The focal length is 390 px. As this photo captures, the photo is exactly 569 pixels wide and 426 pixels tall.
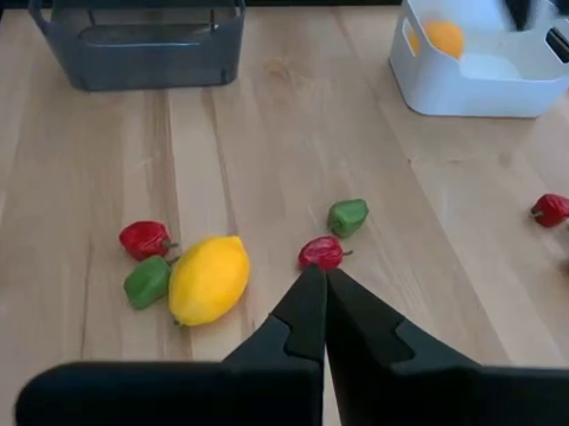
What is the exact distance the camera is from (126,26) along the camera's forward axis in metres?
0.460

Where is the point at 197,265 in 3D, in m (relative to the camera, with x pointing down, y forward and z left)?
(0.035, 0.257, 0.058)

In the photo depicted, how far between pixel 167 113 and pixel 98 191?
0.113 metres

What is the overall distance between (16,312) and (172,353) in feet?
0.380

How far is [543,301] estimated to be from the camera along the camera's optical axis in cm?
32.1

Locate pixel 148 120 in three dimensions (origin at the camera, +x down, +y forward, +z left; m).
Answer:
(-0.094, 0.393, 0.138)

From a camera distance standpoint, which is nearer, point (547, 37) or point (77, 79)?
point (77, 79)

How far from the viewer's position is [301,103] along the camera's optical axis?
1.416 feet

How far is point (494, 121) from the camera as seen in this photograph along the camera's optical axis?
44.8 centimetres

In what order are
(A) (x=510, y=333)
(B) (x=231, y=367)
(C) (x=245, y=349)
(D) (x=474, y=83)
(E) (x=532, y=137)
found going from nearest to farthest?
(B) (x=231, y=367) → (C) (x=245, y=349) → (A) (x=510, y=333) → (D) (x=474, y=83) → (E) (x=532, y=137)

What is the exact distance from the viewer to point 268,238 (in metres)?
0.329

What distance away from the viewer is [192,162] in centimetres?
36.7

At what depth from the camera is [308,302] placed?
0.079m

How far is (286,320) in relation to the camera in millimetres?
71

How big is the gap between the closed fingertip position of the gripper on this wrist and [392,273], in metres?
0.229

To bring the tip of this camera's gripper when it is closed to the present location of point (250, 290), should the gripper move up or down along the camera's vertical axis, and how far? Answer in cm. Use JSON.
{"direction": "down", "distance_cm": 4.1}

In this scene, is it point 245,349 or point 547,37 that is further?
point 547,37

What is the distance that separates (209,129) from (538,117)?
0.393 m

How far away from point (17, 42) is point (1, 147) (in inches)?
6.60

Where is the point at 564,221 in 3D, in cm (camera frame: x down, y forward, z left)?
(0.9, 37.2, -27.7)

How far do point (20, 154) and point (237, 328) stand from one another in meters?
0.258

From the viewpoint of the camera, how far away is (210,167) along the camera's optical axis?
36.6 centimetres

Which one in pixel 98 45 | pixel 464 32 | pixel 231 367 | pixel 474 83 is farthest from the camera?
pixel 464 32

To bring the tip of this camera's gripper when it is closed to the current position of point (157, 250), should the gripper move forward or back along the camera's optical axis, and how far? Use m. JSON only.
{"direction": "forward", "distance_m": 0.187}

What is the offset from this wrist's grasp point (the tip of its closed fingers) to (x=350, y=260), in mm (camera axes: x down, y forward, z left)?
(21, 216, -43)

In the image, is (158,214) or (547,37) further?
(547,37)

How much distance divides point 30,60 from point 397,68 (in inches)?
16.56
